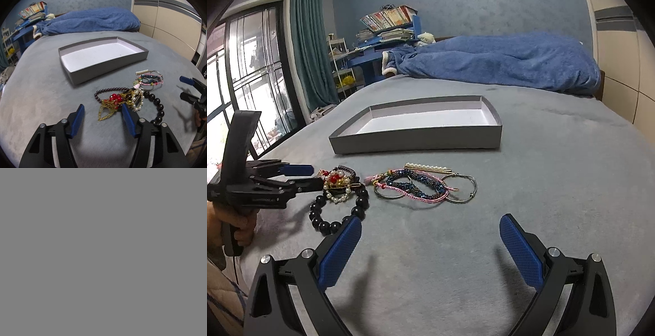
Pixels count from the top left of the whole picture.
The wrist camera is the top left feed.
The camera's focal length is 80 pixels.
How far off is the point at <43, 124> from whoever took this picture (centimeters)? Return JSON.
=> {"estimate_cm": 6.2}
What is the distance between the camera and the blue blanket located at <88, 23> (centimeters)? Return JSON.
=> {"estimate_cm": 70.7}
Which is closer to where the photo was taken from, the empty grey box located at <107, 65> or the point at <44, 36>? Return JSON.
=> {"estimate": "empty grey box located at <107, 65>"}
